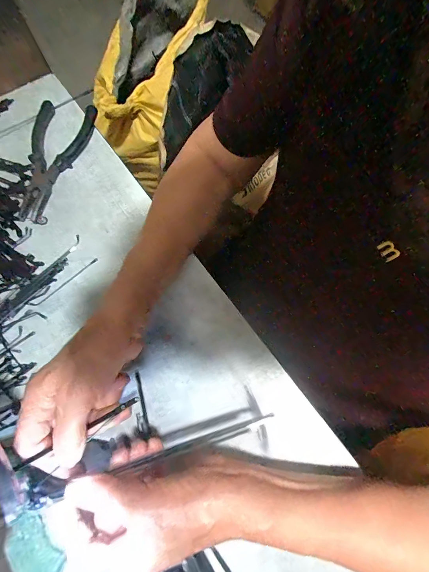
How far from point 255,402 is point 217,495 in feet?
0.362

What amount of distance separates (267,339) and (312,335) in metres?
0.046

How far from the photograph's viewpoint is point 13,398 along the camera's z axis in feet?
1.004

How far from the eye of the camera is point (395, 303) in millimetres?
296

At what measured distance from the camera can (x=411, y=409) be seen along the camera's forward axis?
0.279 meters

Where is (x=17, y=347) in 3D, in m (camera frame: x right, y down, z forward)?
(-0.209, 0.065, 0.323)

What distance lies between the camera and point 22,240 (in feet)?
1.187

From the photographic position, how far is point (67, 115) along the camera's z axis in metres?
0.442

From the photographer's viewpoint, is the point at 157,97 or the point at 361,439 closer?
the point at 361,439

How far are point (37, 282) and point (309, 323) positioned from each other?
0.307 meters

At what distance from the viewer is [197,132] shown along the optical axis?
31.1cm

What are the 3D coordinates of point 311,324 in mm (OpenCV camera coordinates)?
(103, 40, 321)

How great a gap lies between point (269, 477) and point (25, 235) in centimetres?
36.3

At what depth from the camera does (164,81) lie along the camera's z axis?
721 millimetres

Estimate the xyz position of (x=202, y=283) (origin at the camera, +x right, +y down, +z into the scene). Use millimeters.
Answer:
(-13, -3, 335)

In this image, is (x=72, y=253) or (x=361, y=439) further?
(x=72, y=253)

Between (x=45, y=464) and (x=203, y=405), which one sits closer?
(x=45, y=464)

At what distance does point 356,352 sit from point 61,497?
0.281m

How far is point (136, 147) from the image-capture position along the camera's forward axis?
0.807 metres

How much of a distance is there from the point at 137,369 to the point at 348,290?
23.2cm

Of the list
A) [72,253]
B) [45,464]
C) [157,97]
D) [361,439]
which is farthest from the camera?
[157,97]

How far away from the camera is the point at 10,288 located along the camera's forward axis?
342 mm

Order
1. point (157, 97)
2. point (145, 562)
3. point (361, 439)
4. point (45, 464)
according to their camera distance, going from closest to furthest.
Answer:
point (145, 562), point (45, 464), point (361, 439), point (157, 97)
